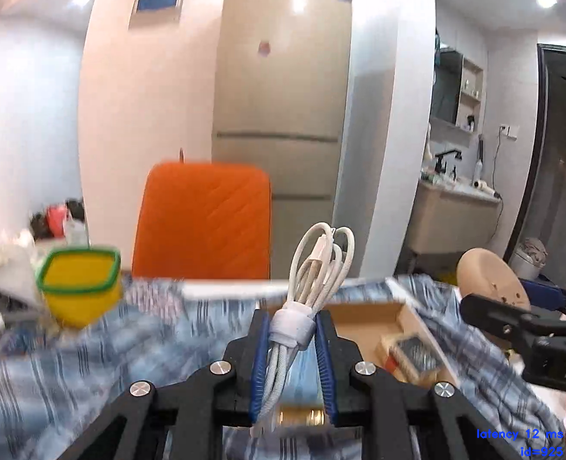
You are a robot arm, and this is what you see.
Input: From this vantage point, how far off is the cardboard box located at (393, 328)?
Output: About 382 mm
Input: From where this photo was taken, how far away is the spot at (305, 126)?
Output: About 983 mm
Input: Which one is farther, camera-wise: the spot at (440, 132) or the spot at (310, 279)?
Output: The spot at (440, 132)
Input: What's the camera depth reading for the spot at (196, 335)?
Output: About 336 mm
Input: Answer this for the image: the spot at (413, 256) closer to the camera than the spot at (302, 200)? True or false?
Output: False
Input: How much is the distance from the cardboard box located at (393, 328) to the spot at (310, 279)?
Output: About 331 mm
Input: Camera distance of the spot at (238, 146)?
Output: About 970 mm
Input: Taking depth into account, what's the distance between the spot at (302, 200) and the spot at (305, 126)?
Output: About 305 mm
